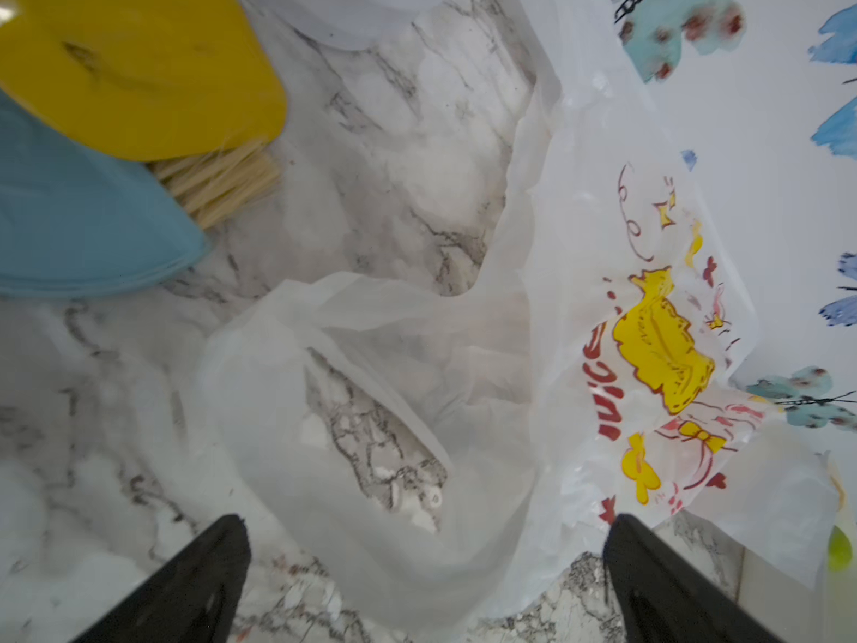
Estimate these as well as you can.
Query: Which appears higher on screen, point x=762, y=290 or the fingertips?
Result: Point x=762, y=290
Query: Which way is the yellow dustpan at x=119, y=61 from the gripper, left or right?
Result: Left
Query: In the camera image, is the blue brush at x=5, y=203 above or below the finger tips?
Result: Above
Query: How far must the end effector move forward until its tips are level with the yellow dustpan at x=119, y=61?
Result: 7.4 cm
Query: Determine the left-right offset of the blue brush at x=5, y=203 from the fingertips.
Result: 11.9 cm left
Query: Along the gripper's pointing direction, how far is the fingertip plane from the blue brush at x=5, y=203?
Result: 4.6 cm
